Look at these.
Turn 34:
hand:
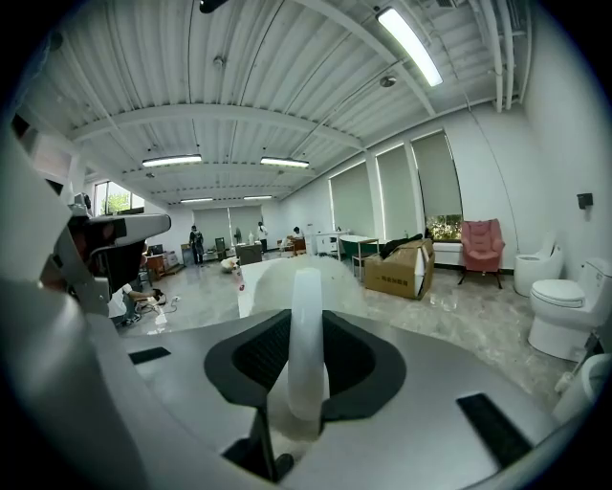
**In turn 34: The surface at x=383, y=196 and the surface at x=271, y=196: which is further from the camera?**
surface at x=271, y=196

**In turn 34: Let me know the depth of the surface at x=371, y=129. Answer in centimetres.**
247

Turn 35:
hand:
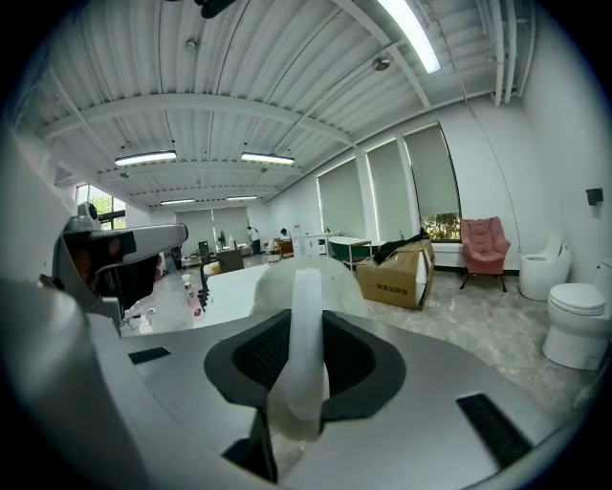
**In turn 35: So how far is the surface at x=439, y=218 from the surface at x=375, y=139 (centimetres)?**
204

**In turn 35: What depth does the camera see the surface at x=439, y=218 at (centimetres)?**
204

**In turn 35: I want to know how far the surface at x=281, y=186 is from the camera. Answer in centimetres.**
528

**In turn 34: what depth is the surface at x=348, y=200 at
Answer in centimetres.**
396

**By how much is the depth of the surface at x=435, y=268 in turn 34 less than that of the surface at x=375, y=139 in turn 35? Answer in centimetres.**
37

